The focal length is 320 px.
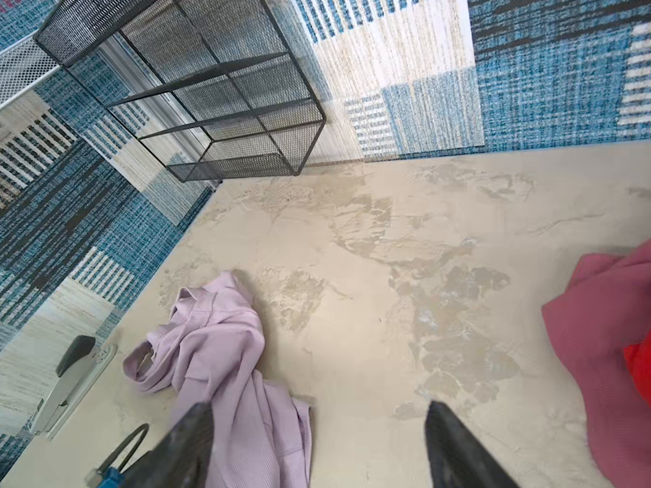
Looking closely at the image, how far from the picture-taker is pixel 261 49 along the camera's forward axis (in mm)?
498

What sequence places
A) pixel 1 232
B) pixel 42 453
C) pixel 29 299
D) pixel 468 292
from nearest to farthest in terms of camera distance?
pixel 468 292, pixel 42 453, pixel 1 232, pixel 29 299

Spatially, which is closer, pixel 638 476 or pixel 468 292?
pixel 638 476

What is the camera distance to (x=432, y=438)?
91 millimetres

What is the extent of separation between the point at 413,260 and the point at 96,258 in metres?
0.628

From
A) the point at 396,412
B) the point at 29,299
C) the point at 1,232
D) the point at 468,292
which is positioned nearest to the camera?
the point at 396,412

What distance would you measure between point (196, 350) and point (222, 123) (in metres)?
0.428

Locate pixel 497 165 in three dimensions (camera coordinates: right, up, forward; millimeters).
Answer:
(224, 96, 425)

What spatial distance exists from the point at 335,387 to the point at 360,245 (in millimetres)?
180

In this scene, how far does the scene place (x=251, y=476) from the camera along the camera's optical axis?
303 mm

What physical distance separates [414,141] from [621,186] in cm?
26.1

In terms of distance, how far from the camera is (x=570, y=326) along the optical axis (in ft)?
0.814

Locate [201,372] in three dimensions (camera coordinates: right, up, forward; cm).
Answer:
(-15.3, -14.8, 39.5)

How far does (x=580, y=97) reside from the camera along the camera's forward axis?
0.376 metres

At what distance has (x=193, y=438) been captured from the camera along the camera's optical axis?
0.080 metres

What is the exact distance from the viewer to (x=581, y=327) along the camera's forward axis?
0.799 feet

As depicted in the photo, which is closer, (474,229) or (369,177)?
(474,229)

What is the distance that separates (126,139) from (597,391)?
0.822m

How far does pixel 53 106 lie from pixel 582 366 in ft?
2.719

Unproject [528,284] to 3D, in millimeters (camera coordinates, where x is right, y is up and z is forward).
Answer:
(199, -37, 321)

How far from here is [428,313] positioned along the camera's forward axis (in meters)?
0.348

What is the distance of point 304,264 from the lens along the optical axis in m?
0.480

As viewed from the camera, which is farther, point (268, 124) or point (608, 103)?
point (268, 124)
